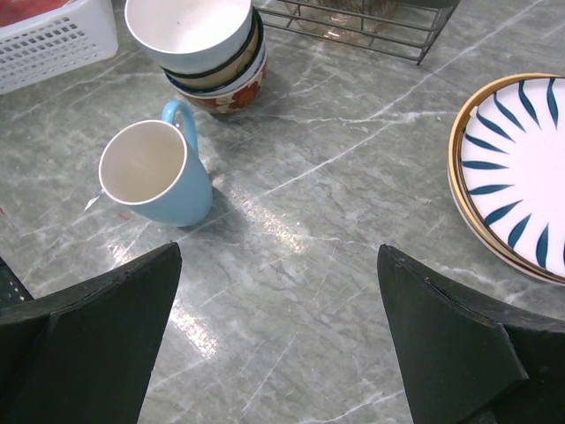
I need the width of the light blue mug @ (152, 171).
~8.5 centimeters.
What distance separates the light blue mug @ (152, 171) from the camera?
~35.6 centimeters.
